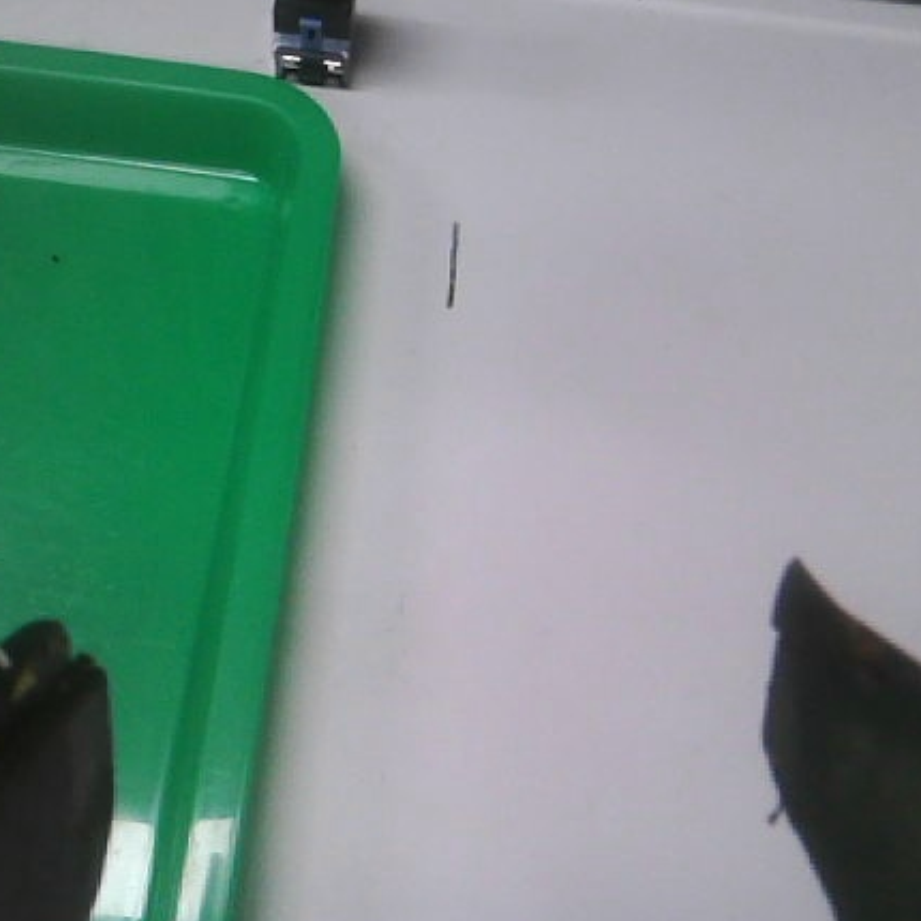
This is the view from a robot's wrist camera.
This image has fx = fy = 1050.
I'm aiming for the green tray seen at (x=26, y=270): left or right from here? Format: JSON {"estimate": "left"}
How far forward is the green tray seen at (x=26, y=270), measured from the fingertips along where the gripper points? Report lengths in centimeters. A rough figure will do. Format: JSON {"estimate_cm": 26}
